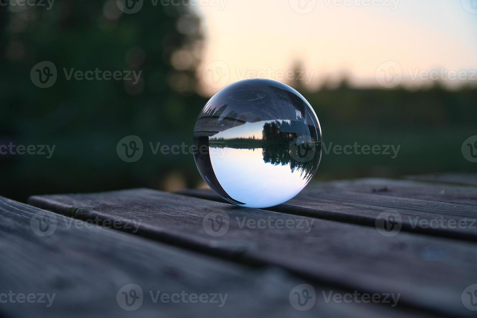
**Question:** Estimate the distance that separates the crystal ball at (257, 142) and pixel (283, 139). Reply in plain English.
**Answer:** The 3D distance between the crystal ball at (257, 142) and pixel (283, 139) comes to 0.016 metres.

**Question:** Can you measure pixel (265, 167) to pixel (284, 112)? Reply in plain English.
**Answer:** Going straight from pixel (265, 167) to pixel (284, 112) covers 0.037 metres.

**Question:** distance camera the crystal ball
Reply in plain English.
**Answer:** The crystal ball sits 0.345 metres from the camera.

